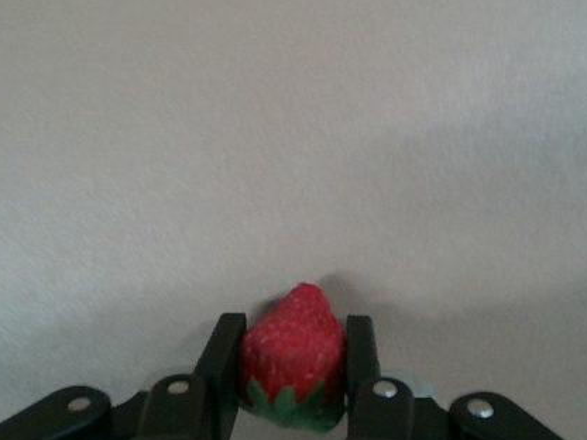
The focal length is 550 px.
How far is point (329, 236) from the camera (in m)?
0.168
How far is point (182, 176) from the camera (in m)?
0.172
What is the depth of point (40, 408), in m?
0.108
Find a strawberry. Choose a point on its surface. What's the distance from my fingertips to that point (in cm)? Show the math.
Where the fingertips would meet: at (294, 367), depth ≈ 16.4 cm
Strawberry: at (294, 349), depth ≈ 13.6 cm
Forward = object depth − fingertip depth = 13.6 − 16.4 = -2.8 cm
Right of the fingertips ≈ 0.2 cm
Down from the fingertips ≈ -1.6 cm
Distance = √(forward² + right² + down²) = √((-2.8)² + 0.2² + (-1.6)²) = 3.2 cm
